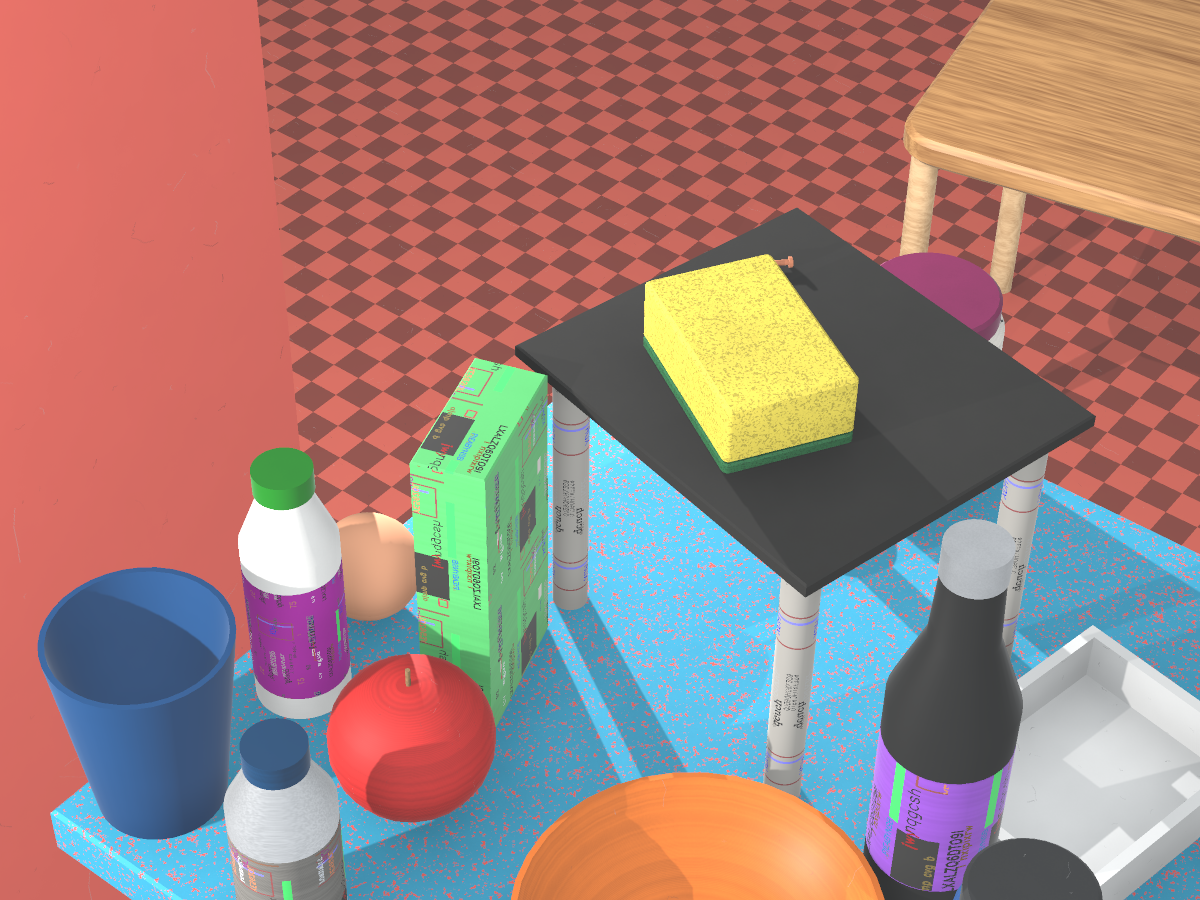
In this image, the depth of the ball at column 376, row 565 is roughly 1.236 m.
In this image, the depth of the box at column 484, row 528 is roughly 1.118 m.
In this image, the depth of the bottle at column 293, row 589 is roughly 1.160 m.
In this image, the depth of the sponge at column 749, row 363 is roughly 1.107 m.
In this image, the depth of the spot at column 743, row 539 is roughly 1.082 m.
In this image, the depth of the spot at column 1170, row 297 is roughly 2.923 m.
The range from the camera to the spot at column 914, row 337 is 1.185 m.
